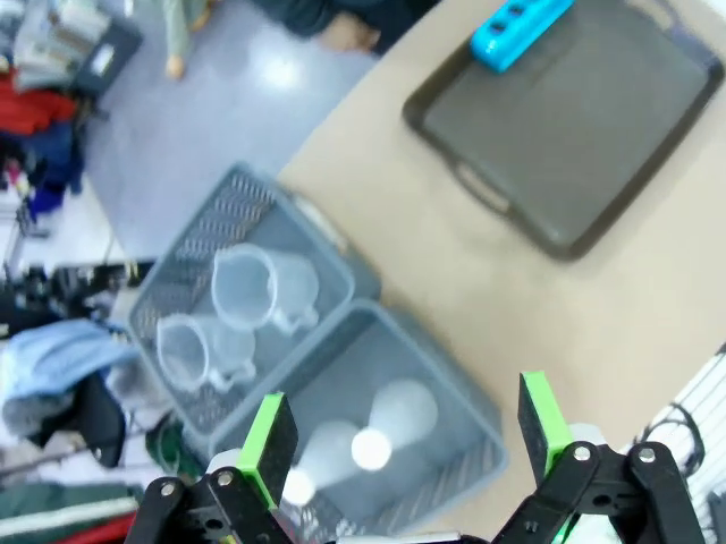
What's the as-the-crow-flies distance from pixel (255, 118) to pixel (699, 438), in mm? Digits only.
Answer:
1853
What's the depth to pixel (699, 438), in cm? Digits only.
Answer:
46.9
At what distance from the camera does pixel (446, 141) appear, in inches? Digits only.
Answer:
19.4
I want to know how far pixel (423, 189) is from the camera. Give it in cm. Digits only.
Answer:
50.8
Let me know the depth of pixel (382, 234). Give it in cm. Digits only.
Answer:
52.7
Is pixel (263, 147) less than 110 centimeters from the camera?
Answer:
nope
